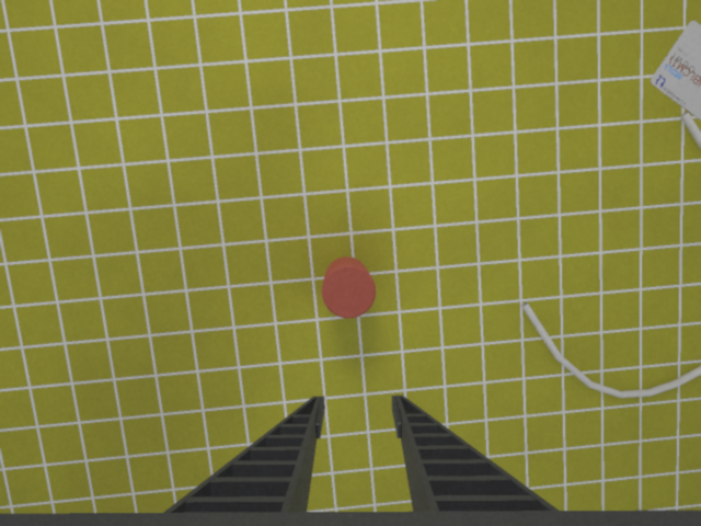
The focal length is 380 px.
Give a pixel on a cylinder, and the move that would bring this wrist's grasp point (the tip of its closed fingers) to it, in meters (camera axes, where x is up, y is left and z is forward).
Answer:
[347, 288], offset (0.037, 0.005, 0.101)

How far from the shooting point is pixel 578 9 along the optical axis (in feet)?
0.934

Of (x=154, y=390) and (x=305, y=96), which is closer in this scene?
(x=305, y=96)

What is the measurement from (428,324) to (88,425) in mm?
287

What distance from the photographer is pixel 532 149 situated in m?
0.295

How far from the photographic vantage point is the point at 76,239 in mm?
291

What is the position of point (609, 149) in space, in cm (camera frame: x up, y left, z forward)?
(8.8, -20.2, 29.7)

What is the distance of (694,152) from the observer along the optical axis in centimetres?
30.0

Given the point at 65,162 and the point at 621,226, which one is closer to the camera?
the point at 65,162

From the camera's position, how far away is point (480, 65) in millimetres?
287

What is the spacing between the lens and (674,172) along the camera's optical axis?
301mm

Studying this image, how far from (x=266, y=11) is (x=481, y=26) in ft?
0.520

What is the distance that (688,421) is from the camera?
1.071 feet

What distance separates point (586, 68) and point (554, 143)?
5.9 centimetres

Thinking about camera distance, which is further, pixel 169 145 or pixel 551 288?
pixel 551 288

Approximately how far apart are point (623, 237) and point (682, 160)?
0.074 meters

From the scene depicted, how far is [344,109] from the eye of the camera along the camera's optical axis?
287mm

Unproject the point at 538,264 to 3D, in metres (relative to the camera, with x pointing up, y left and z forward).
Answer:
(-0.001, -0.151, 0.306)
